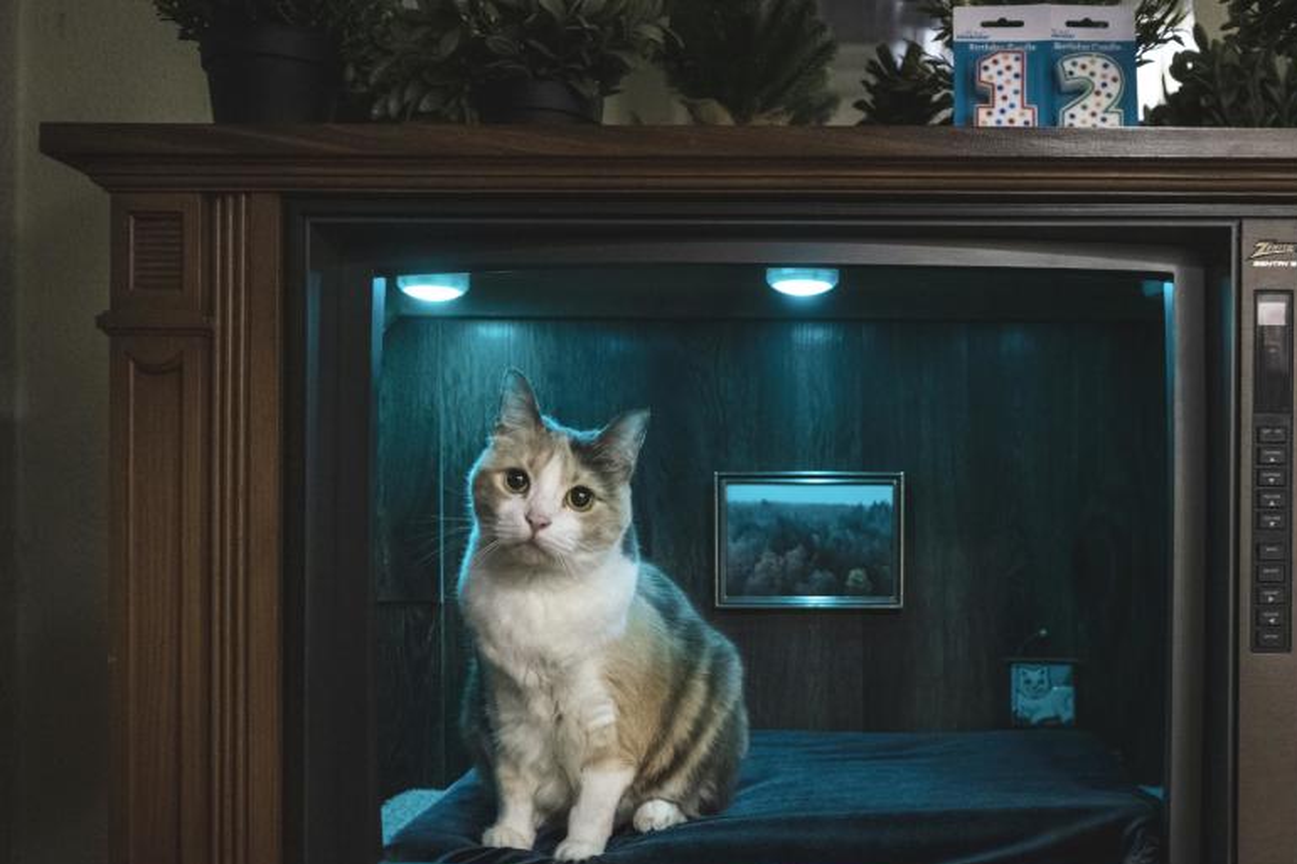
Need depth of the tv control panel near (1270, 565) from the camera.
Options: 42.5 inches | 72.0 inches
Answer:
42.5 inches
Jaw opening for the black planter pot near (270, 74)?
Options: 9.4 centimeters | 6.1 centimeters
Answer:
9.4 centimeters
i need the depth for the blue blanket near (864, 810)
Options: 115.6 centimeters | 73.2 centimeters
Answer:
115.6 centimeters
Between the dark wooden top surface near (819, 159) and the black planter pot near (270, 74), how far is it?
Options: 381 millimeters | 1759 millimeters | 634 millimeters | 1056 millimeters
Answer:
381 millimeters
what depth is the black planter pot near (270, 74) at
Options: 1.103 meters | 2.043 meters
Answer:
1.103 meters
